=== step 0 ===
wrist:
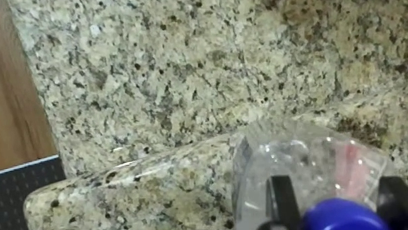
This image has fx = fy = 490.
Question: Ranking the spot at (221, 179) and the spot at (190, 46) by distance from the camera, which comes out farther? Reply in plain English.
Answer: I think the spot at (190, 46).

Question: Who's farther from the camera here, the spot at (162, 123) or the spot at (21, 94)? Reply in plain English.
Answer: It would be the spot at (21, 94).

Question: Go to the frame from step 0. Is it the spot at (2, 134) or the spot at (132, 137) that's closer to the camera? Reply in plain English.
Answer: The spot at (132, 137) is closest.

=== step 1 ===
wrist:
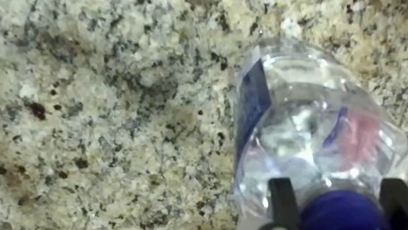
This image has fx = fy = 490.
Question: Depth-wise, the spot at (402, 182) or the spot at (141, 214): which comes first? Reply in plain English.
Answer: I'd say the spot at (402, 182).

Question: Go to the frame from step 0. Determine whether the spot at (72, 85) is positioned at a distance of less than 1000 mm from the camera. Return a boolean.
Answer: True

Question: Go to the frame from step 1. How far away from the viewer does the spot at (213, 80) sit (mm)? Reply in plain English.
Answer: The camera is 306 mm from the spot at (213, 80).

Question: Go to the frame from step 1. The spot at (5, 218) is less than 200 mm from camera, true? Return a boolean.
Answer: False

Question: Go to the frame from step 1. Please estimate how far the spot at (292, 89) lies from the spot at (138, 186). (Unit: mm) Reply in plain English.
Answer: Around 167 mm, point to point.

